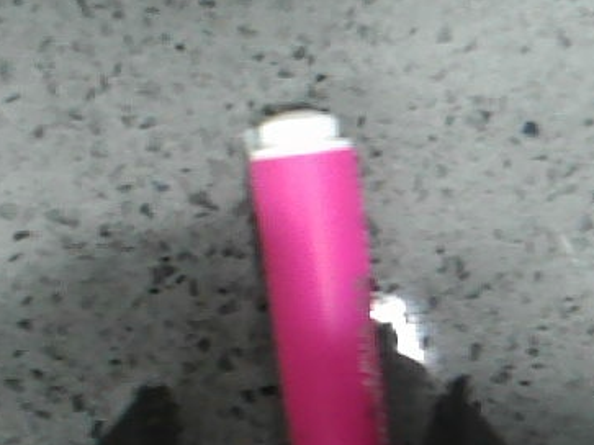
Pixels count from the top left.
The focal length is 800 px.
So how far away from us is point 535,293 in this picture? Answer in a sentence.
From the viewpoint of this photo, point 535,293 is 132 millimetres away.
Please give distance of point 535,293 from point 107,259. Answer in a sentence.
The vector from point 535,293 to point 107,259 has a length of 69 millimetres.
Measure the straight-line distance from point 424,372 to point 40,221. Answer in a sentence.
Taking depth into account, point 424,372 and point 40,221 are 65 millimetres apart.
